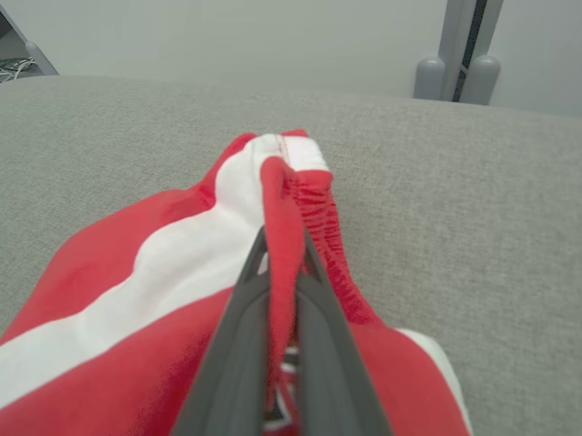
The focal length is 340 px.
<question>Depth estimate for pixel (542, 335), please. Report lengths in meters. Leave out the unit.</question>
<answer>0.130</answer>
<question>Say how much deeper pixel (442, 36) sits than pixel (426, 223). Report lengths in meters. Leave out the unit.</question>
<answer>0.266</answer>
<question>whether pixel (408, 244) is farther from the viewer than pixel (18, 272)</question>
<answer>No.</answer>
